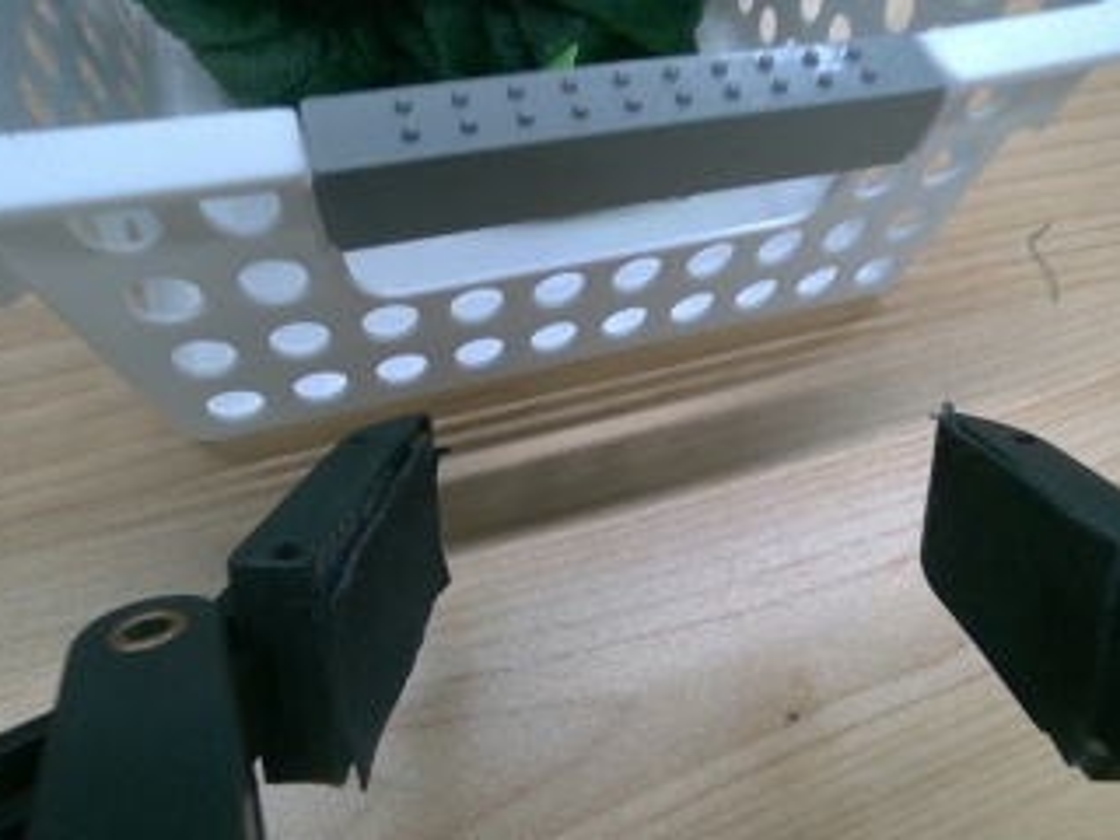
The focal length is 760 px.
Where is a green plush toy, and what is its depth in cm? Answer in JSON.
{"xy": [288, 50], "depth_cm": 15.7}
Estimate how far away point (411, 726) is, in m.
0.12
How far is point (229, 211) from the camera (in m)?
0.09
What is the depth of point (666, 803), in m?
0.12
